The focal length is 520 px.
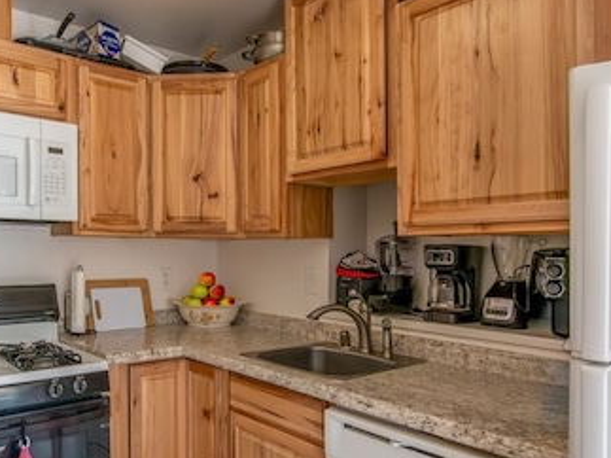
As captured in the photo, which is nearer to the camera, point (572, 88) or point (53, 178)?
point (572, 88)

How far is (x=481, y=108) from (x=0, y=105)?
5.85 ft

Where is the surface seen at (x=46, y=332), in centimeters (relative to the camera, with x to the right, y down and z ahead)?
(-119, 47, 221)

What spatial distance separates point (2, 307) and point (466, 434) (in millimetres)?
1874

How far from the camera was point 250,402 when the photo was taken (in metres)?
1.84

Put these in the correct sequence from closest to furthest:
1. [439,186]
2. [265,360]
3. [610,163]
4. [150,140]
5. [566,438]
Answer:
1. [610,163]
2. [566,438]
3. [439,186]
4. [265,360]
5. [150,140]

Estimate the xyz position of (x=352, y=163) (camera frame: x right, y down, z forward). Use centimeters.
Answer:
(16, -23, 191)

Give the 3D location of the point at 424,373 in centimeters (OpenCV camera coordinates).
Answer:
(38, 48, 175)

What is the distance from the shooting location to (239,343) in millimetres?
2232

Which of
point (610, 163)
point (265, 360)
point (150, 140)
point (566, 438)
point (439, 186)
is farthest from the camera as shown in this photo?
point (150, 140)

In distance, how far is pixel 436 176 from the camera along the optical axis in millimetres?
1683

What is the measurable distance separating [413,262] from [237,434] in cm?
99

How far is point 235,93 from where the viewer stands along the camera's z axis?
249 cm

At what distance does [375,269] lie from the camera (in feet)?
7.41

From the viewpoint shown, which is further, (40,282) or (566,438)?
(40,282)

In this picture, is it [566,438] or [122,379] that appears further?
[122,379]

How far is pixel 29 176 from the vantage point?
6.54 feet

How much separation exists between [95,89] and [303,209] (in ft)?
3.56

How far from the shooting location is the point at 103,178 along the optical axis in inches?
89.4

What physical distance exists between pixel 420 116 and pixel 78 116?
145 cm

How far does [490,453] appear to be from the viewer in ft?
3.99

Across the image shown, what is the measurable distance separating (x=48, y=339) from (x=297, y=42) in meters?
1.70

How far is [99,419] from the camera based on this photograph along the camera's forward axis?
1809 mm
